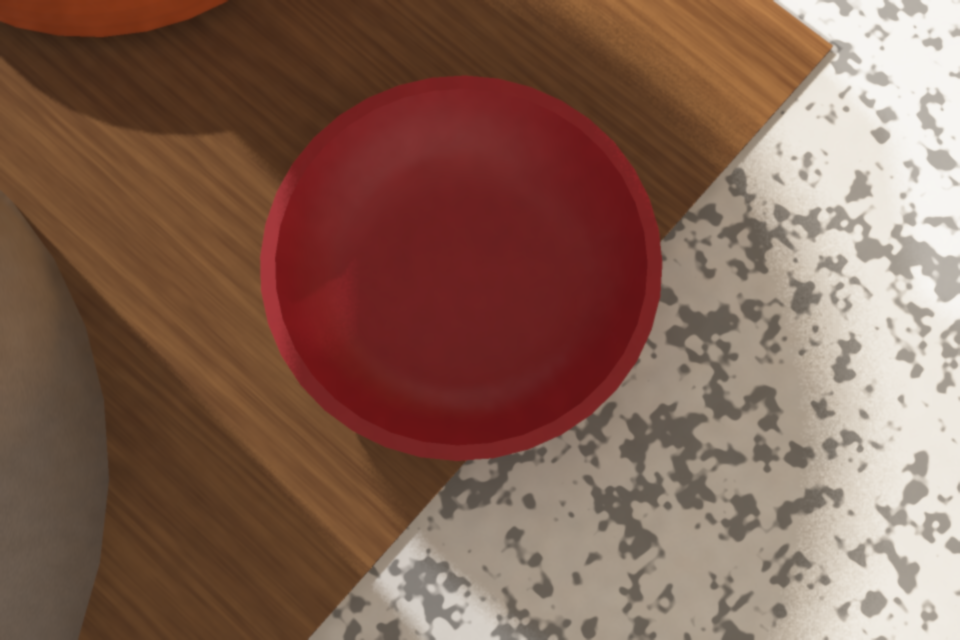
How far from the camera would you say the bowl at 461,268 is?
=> Approximately 25.4 cm.
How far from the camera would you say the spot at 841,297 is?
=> Approximately 25.8 cm.
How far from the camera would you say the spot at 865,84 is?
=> Approximately 27.1 cm.
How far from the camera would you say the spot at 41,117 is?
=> Approximately 26.7 cm.
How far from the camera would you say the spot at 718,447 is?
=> Approximately 25.0 cm.
